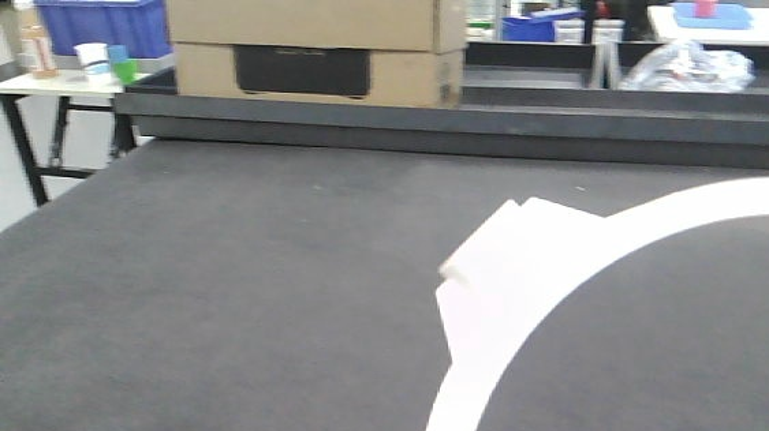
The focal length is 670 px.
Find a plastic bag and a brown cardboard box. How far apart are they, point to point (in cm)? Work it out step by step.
Plastic bag: at (680, 64), depth: about 159.3 cm
Brown cardboard box: at (414, 26), depth: about 109.3 cm
Difference in the image plane: about 61.9 cm
Depth difference = 159.3 - 109.3 = 50.0 cm
Distance = sqrt(difference in the image plane^2 + depth difference^2) = sqrt(61.9^2 + 50.0^2) = 79.6 cm
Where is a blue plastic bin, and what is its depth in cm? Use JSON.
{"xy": [134, 23], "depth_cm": 182.7}
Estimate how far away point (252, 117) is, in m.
1.191
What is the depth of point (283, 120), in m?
1.184
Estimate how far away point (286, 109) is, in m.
1.171
